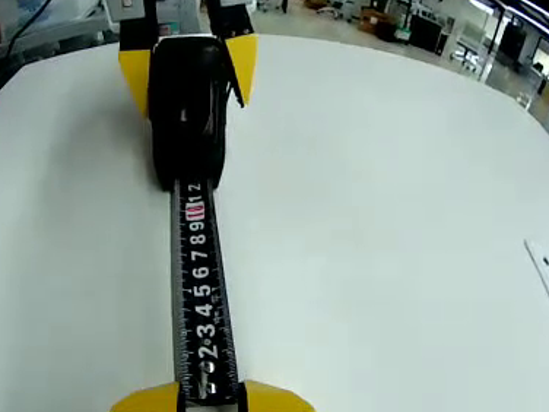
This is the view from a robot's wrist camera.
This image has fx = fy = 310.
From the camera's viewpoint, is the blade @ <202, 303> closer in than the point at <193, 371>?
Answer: No.
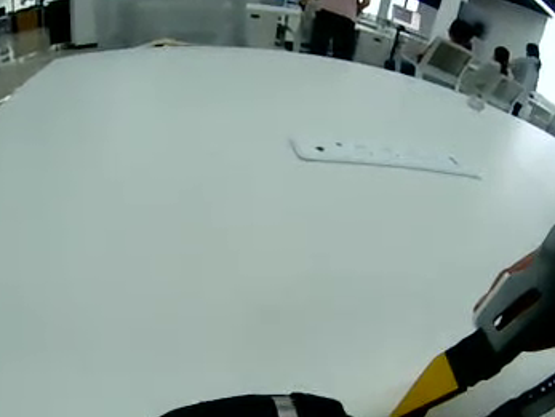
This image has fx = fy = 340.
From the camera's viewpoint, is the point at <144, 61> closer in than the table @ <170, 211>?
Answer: No.
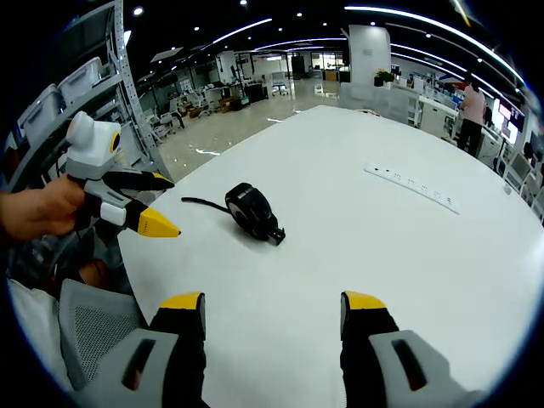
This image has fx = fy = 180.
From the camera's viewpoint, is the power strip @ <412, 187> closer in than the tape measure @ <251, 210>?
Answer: No.
